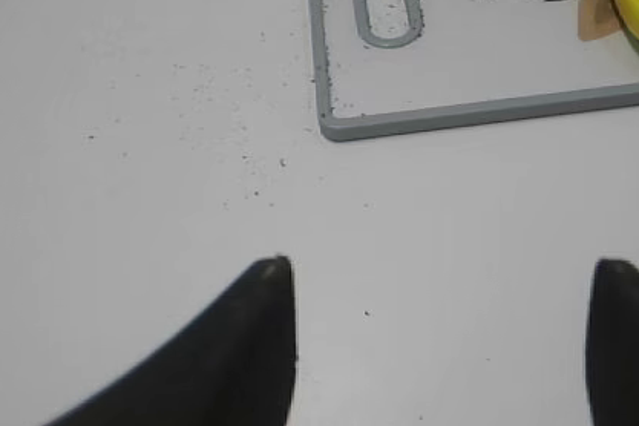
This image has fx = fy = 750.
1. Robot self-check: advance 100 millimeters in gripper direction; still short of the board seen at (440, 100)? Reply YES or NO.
YES
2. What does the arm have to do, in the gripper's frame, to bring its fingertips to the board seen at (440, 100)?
3 millimeters to the right; 66 millimeters down; 296 millimeters forward
